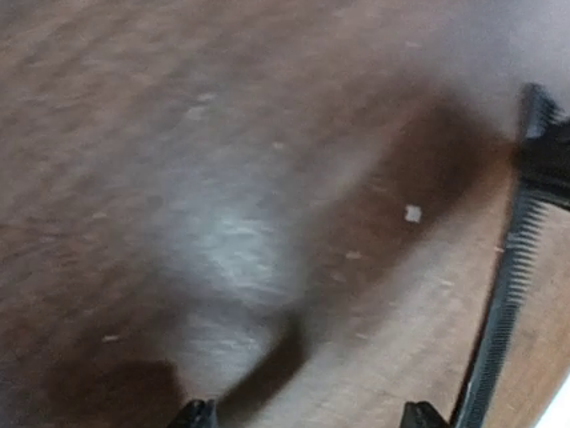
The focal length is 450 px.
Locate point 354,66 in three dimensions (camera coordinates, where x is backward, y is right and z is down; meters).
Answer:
(-0.114, 0.018, -0.039)

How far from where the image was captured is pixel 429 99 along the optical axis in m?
0.127

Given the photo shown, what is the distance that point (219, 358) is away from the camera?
106 mm

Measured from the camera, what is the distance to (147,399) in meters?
0.098

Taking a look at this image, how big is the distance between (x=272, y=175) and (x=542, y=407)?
19.6 centimetres

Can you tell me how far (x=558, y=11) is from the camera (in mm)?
160

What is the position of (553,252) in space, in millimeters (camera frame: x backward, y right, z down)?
(-173, 118, 18)

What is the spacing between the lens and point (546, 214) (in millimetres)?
166

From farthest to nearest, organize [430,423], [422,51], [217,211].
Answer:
[422,51] → [217,211] → [430,423]

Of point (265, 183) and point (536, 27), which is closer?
point (265, 183)

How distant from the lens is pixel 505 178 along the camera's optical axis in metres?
0.149

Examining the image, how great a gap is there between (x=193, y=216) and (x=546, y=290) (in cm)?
16.0

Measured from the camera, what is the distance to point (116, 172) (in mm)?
90

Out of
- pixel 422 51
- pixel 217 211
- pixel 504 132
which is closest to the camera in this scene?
pixel 217 211

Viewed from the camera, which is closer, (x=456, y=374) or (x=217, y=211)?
(x=217, y=211)

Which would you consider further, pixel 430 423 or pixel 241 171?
pixel 241 171

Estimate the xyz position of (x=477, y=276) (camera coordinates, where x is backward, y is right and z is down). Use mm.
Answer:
(-148, 68, 23)

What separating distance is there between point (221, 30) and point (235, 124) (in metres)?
0.022

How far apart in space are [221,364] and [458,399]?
0.101 metres

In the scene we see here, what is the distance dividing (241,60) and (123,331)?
0.221ft

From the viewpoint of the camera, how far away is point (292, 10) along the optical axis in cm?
10.3

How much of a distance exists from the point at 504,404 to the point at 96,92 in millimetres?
196

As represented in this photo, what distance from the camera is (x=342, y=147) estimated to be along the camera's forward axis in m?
0.115
